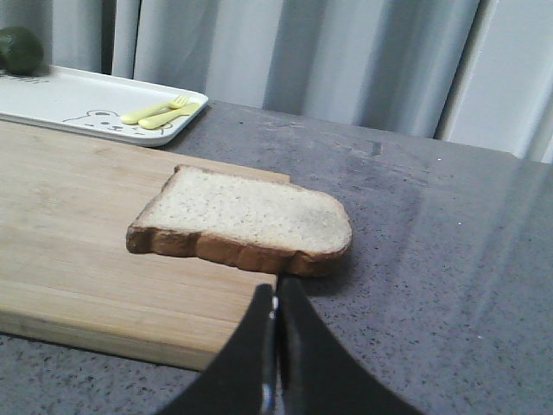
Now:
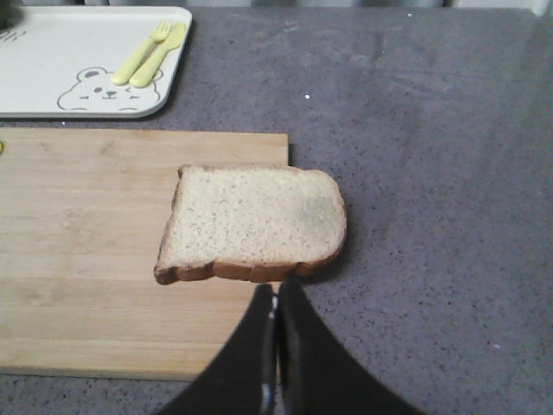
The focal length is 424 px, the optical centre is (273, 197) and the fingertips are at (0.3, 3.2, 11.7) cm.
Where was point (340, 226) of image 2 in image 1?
[345, 233]
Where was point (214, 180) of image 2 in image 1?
[212, 179]
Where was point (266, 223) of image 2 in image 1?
[264, 217]
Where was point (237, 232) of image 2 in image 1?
[230, 217]
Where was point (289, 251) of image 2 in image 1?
[288, 240]
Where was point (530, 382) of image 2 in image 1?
out of view
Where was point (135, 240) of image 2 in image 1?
[110, 215]
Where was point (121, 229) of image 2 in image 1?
[97, 204]
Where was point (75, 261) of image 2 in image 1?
[34, 218]
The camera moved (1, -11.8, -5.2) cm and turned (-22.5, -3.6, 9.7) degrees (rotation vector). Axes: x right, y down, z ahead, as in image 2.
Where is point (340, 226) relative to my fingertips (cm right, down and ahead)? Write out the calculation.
Same point in image 1: (345, 233)
Lens distortion: small
With the camera's turn undone = (345, 233) rotated by (22.5, 3.6, -9.7) degrees = (368, 46)
Parallax in y = 46 − 226 = -180 px
Pixels from centre = 46 − 197 = -151 px
Depth = (focal length × move down − pixels from centre × move ahead) / parallax = (424 × (-11.8) − (-151) × (-5.2)) / (-180) = (-5003.2 − 785.2) / (-180) = -5788.4 / (-180) = 32.2 cm
Right of the camera = (x − centre x) × depth / focal length = (340 − 273) × 32.2 / 424 = 5.1 cm
Down from the camera = (y − centre y) × depth / focal length = (226 − 197) × 32.2 / 424 = 2.2 cm
Offset = (right, down, depth) − fingertips = (5.1, 2.2, 32.2) − (0.3, 3.2, 11.7) = (4.8, -1.0, 20.5) cm
Is that point where the fingertips would close? no
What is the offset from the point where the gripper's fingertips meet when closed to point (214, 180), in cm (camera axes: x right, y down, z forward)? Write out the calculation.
Same point in image 1: (212, 179)
Lens distortion: small
With the camera's turn undone = (212, 179) rotated by (22.5, 3.6, -9.7) degrees = (217, 11)
Parallax in y = 11 − 180 = -169 px
Pixels from centre = 11 − 197 = -186 px
Depth = (focal length × move down − pixels from centre × move ahead) / parallax = (424 × (-11.8) − (-186) × (-5.2)) / (-169) = (-5003.2 − 967.2) / (-169) = -5970.4 / (-169) = 35.3 cm
Right of the camera = (x − centre x) × depth / focal length = (214 − 273) × 35.3 / 424 = -4.9 cm
Down from the camera = (y − centre y) × depth / focal length = (180 − 197) × 35.3 / 424 = -1.4 cm
Offset = (right, down, depth) − fingertips = (-4.9, -1.4, 35.3) − (0.3, 3.2, 11.7) = (-5.2, -4.6, 23.6) cm
Is that point where the fingertips would close? no
